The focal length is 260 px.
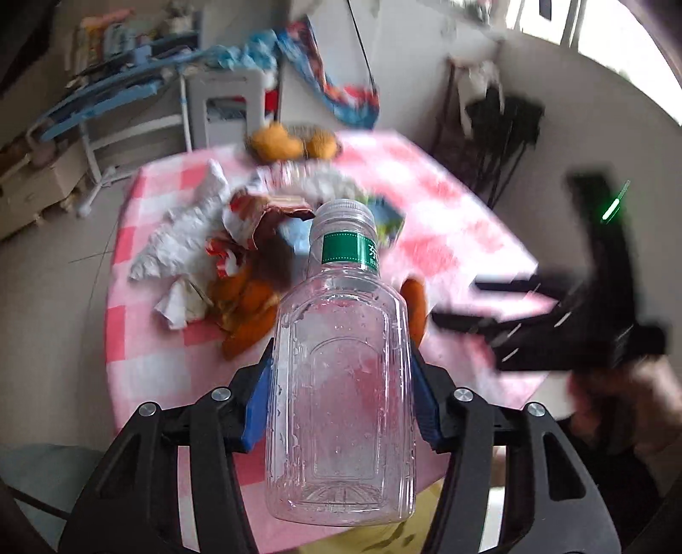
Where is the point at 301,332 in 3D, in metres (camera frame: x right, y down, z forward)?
(-0.014, 0.021, 0.099)

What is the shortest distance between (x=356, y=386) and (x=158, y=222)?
11.07 inches

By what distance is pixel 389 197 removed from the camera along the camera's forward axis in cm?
33.3

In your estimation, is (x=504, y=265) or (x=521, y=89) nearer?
(x=504, y=265)

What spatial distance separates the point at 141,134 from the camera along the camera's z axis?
0.971m

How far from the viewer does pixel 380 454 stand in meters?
0.075

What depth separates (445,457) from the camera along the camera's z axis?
0.481 ft

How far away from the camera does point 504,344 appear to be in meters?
0.114

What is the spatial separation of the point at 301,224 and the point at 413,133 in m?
1.443

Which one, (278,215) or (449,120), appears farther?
(449,120)

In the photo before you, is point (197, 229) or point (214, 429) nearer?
point (214, 429)

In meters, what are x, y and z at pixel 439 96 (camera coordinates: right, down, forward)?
(0.561, -1.018, 1.141)

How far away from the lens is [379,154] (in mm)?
412

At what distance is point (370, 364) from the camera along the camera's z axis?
9.0cm

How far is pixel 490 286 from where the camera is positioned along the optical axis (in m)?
0.212

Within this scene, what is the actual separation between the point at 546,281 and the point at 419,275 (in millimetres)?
126

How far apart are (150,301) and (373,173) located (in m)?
0.331

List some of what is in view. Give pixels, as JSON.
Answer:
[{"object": "clear empty plastic bottle", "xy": [341, 384]}]
